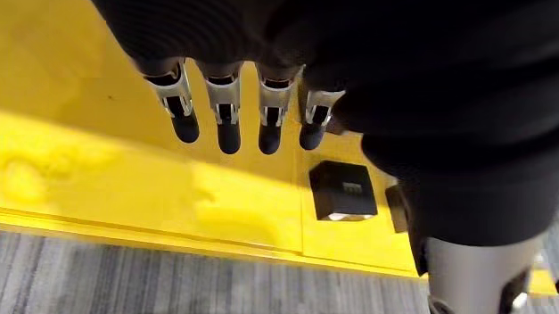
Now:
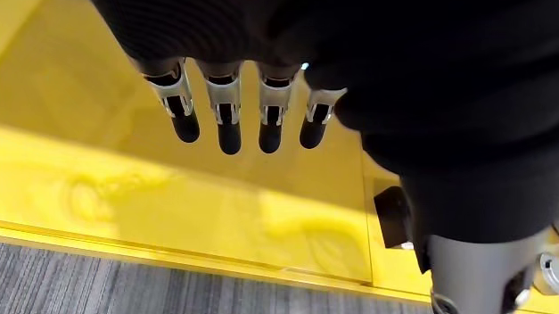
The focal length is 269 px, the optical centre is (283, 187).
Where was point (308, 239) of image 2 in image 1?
[242, 212]
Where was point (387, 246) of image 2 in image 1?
[318, 218]
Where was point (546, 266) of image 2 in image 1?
hidden
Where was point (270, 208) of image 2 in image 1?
[204, 181]
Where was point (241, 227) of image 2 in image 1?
[171, 199]
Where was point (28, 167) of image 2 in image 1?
out of view
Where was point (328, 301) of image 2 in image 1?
[270, 274]
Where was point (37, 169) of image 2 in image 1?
out of view
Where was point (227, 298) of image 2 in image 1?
[167, 275]
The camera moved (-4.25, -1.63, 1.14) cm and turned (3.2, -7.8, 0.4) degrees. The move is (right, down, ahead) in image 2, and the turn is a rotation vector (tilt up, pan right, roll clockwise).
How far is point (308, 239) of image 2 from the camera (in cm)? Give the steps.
In image 1: (242, 212)
Lens distortion: small
Without the rotation = (242, 212) rotated by (-3.2, 7.8, -0.4) degrees = (279, 227)
Shift in x = 279 - 308 = -29 px
Pixels from centre = 279 - 283 = -4 px
Depth = (focal length · move right - pixels from centre · move ahead) / shift = (269 · (-4.25) - (-4) · 1.14) / (-29) = (-1143.25 - (-4.56)) / (-29) = -1138.69 / (-29) = 39.3 cm
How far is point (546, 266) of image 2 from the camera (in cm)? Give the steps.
In image 1: hidden, so can't triangulate
Depth by eye ≈ 54.3 cm
